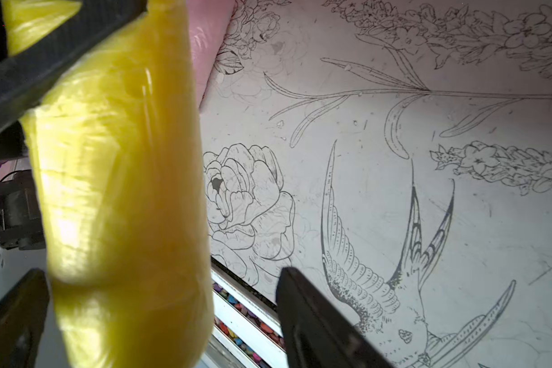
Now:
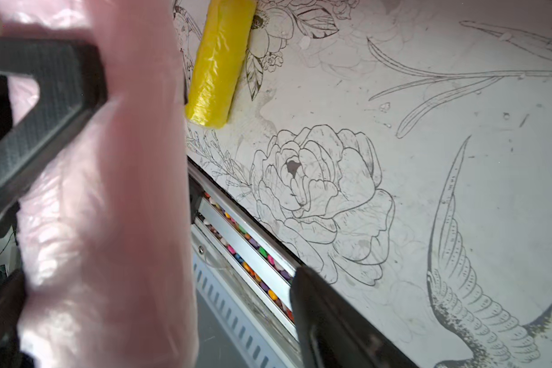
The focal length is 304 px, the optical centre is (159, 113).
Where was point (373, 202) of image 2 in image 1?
[279, 204]
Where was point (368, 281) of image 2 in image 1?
hidden
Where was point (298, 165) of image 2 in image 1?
[221, 181]
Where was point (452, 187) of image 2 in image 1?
[330, 181]
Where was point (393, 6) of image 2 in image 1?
[278, 49]
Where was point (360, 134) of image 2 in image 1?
[265, 147]
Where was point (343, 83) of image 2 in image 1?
[250, 108]
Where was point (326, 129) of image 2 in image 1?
[240, 146]
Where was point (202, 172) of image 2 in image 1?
hidden
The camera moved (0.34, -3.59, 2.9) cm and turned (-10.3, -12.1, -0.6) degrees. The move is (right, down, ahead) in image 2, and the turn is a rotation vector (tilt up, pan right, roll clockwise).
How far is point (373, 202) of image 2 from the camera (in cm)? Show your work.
Same point in image 1: (279, 204)
Lens distortion: small, but non-square pixels can throw off triangulation
Depth by eye ≈ 24.8 cm
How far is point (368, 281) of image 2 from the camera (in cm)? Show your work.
Same point in image 1: hidden, so can't triangulate
Depth by eye ≈ 25.1 cm
